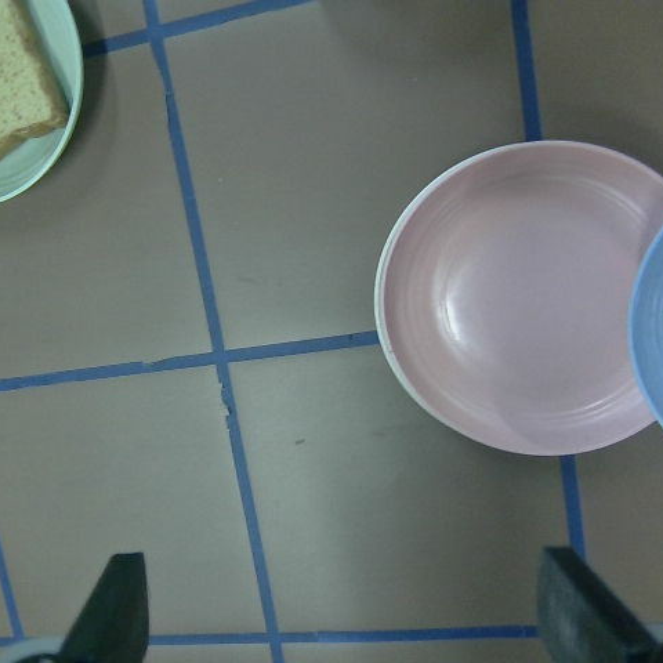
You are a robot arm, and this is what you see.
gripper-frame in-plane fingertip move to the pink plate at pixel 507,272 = 13 centimetres to the right / 7 centimetres up
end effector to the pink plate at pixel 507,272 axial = 28 centimetres
